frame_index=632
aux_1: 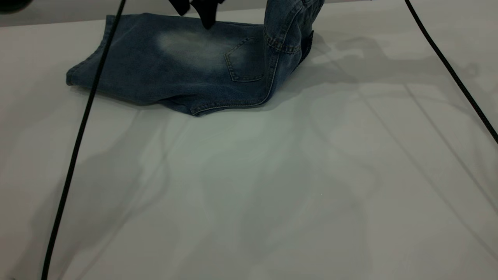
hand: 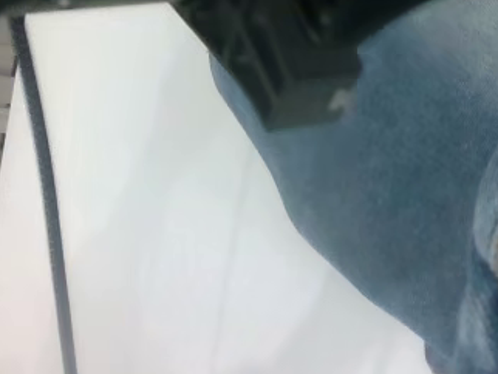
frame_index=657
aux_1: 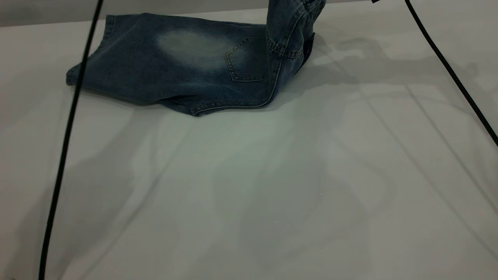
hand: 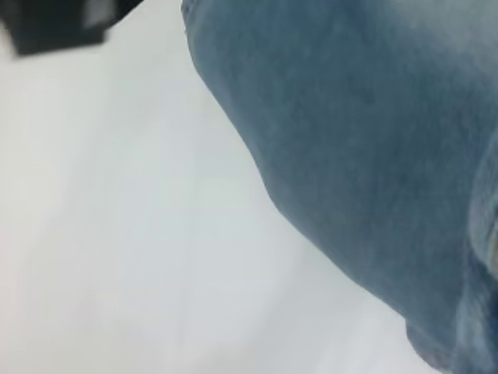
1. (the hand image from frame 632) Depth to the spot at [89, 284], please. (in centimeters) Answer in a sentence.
I'd estimate 70.1 centimeters.
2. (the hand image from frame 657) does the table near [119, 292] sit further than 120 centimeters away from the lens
No.
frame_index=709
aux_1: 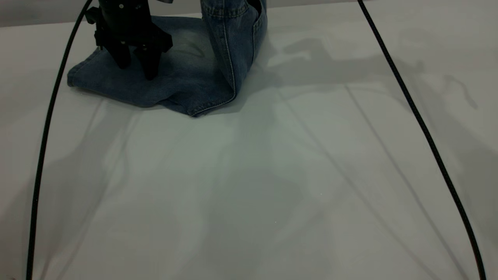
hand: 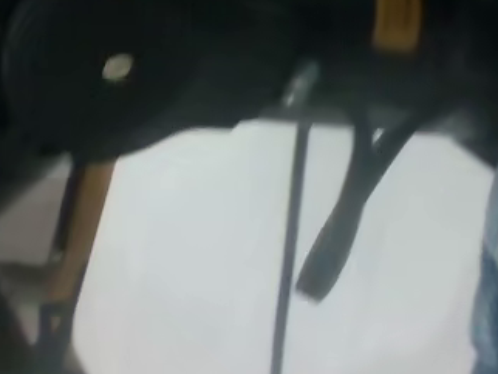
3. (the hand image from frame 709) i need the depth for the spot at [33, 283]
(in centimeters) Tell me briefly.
330.1 centimeters, roughly.
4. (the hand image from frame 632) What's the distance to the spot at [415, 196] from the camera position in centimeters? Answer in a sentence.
It's 35.6 centimeters away.
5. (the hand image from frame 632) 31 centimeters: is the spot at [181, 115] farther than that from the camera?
Yes.
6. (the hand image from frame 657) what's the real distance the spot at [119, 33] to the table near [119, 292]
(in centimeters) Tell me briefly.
Straight line: 17.8 centimeters.
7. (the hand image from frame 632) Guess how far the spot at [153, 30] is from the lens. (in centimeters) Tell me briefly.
Depth: 63.4 centimeters.
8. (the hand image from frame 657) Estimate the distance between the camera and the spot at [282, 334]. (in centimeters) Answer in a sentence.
The depth is 47.1 centimeters.
